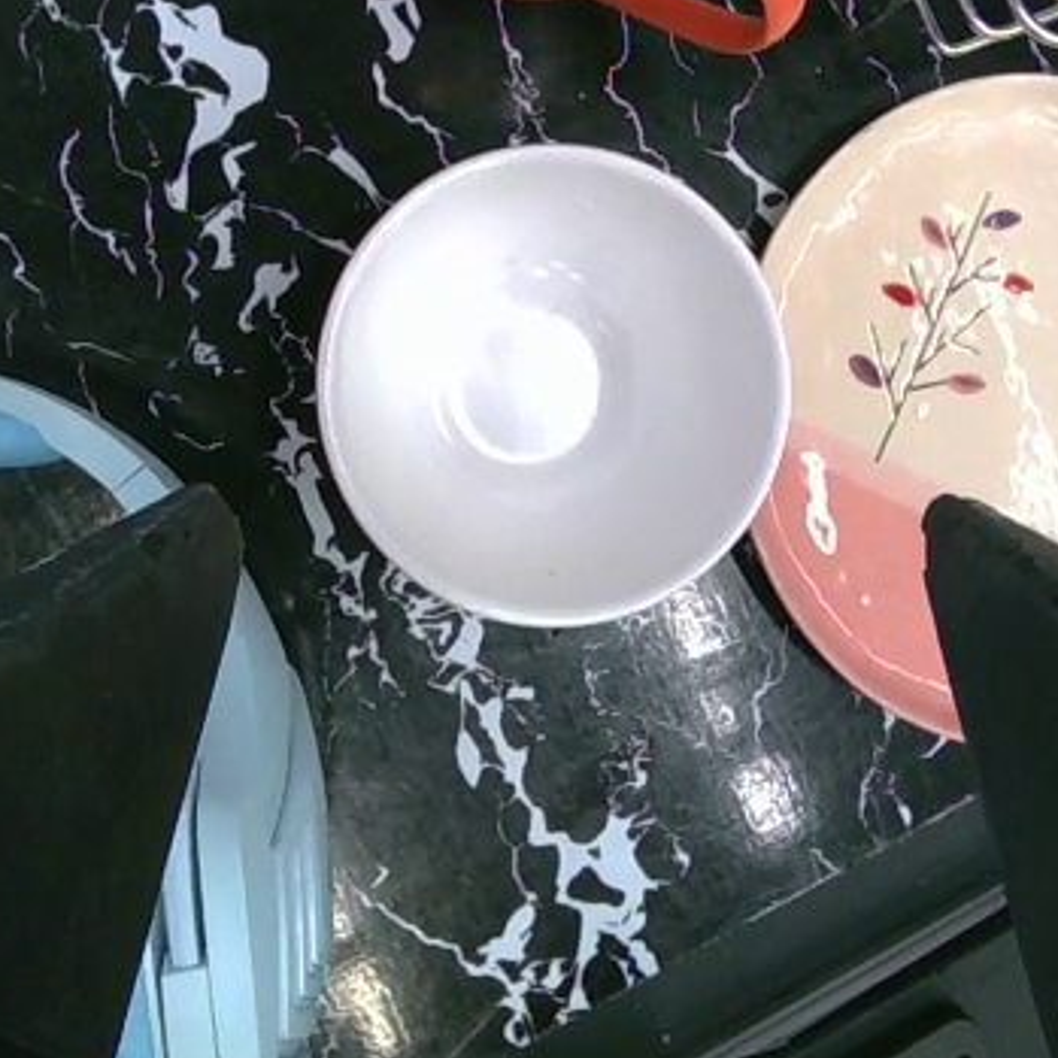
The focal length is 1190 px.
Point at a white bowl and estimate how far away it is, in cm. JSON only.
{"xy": [553, 350], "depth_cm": 32.9}
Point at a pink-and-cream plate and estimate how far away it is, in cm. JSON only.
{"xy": [1044, 310], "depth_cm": 37.6}
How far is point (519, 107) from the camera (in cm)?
34.4
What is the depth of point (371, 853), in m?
0.329
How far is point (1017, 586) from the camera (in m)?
0.121
